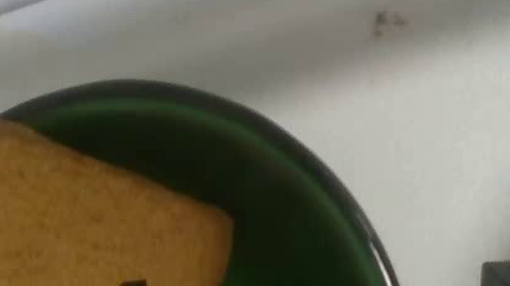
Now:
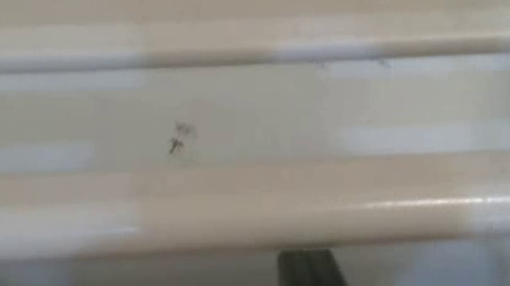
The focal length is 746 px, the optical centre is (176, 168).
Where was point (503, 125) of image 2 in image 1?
out of view
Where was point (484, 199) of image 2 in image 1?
out of view
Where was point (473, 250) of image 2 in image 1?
out of view
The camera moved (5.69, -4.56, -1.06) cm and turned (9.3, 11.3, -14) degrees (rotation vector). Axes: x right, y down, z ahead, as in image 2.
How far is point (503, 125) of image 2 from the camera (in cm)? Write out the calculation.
Match in image 1: out of view, so can't triangulate
Depth ≈ 32.2 cm
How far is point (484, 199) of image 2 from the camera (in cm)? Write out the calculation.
Match in image 1: out of view, so can't triangulate
Depth ≈ 17.1 cm
